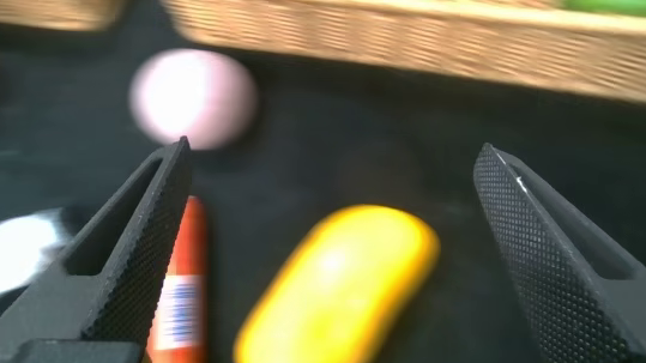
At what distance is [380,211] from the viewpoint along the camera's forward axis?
212mm

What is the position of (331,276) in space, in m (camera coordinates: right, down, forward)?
(0.004, 0.046, 0.191)

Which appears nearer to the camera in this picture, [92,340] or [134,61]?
[92,340]

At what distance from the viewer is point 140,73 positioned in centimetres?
28.9

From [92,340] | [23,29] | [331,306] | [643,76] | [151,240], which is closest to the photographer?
[92,340]

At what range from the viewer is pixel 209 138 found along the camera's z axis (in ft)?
0.805

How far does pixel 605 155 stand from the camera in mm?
234

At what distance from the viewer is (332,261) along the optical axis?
0.637 feet

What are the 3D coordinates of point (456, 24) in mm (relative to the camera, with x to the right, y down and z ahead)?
(71, -84, 210)

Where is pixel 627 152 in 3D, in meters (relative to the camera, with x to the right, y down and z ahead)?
(0.176, -0.017, 0.232)

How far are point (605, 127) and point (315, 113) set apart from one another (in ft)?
0.580

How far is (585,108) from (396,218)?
0.143 m

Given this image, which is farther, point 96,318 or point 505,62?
point 505,62

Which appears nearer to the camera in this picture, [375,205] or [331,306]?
[331,306]

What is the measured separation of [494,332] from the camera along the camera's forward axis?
0.218 m

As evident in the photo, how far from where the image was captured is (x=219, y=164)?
26.4 cm

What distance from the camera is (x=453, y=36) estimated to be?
22.1 centimetres

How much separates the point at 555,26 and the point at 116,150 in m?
0.282

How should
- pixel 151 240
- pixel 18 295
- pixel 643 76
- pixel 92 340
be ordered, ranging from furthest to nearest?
pixel 18 295
pixel 643 76
pixel 151 240
pixel 92 340

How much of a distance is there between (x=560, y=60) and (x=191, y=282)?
247 millimetres

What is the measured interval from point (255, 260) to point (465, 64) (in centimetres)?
18.0

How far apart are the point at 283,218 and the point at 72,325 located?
7.14 inches

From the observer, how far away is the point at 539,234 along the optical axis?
91mm
